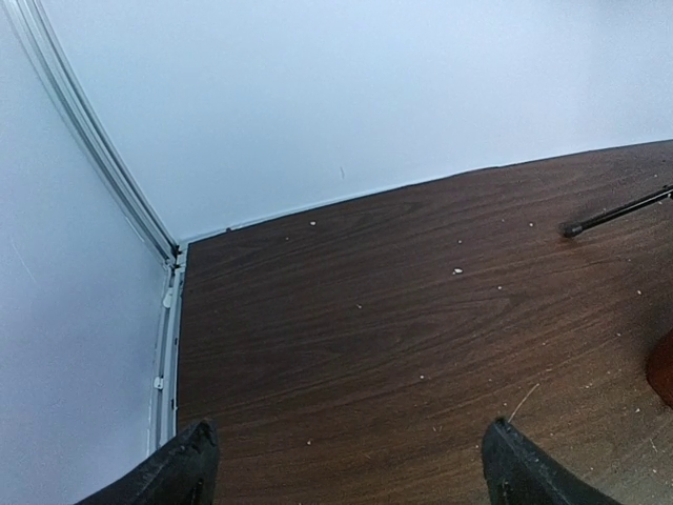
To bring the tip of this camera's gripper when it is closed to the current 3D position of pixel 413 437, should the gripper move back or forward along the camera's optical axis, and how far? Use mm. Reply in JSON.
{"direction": "forward", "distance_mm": 209}

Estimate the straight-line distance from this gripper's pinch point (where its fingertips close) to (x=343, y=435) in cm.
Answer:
24.8

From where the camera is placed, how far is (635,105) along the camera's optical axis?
18.66 inches

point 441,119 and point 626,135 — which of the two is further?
point 626,135

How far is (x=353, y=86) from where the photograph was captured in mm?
413

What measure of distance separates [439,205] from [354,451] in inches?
13.58

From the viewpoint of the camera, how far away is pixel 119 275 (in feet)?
1.305

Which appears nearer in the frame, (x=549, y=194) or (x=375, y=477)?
(x=375, y=477)

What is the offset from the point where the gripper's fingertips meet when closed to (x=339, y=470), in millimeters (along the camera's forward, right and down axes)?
(198, -8, 142)

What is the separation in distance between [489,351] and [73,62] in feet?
1.952

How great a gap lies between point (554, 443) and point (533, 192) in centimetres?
36.3

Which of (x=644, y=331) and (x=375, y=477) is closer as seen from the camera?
(x=375, y=477)

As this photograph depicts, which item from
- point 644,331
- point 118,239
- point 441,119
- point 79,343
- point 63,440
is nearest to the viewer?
point 63,440

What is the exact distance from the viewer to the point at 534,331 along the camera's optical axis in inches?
13.66

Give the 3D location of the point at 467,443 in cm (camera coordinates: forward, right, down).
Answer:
(28.9, 11.3, 16.9)

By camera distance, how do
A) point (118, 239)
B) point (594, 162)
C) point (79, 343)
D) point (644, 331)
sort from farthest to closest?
point (594, 162) → point (118, 239) → point (644, 331) → point (79, 343)

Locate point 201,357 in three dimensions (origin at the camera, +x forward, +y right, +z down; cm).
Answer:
(39.1, -17.5, 11.3)

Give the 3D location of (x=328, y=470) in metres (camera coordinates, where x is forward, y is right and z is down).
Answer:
(0.293, -0.017, 0.195)

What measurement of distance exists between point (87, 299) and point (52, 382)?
0.372ft

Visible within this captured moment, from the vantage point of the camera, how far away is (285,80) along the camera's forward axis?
390 mm

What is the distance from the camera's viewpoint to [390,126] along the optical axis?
46.4 cm

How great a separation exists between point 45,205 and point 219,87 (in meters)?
0.245

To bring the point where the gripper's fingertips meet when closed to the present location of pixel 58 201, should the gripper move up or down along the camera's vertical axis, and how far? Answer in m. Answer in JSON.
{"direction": "up", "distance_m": 0.120}

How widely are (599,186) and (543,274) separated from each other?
0.776 ft

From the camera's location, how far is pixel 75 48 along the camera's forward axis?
0.935 feet

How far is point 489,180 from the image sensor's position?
0.512 metres

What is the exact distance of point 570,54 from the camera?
15.82 inches
